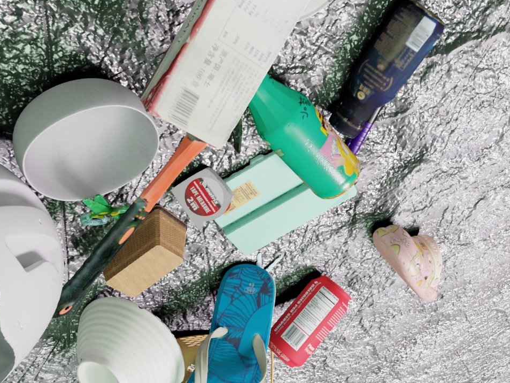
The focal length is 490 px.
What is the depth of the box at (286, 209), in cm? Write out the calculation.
Edge pixels: (237, 249), (353, 184)
Real span ≈ 17.6 cm
Span in pixels = √((353 − 237)² + (249 − 184)²) = 133 px
Distance = focal length × real span / span in pixels = 490 × 17.6 / 133 = 64.8 cm
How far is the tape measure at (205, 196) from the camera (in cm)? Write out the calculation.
Edge pixels: (188, 176), (218, 216)
Real span ≈ 6.1 cm
Span in pixels = √((218 − 188)² + (216 − 176)²) = 50 px
Distance = focal length × real span / span in pixels = 490 × 6.1 / 50 = 59.8 cm
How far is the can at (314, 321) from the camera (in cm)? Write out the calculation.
Edge pixels: (338, 285), (277, 356)
Real span ≈ 15.0 cm
Span in pixels = √((338 − 277)² + (356 − 285)²) = 94 px
Distance = focal length × real span / span in pixels = 490 × 15.0 / 94 = 78.2 cm
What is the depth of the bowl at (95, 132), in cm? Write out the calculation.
Edge pixels: (13, 139), (159, 139)
Real span ≈ 14.5 cm
Span in pixels = 159 − 13 = 146 px
Distance = focal length × real span / span in pixels = 490 × 14.5 / 146 = 48.7 cm
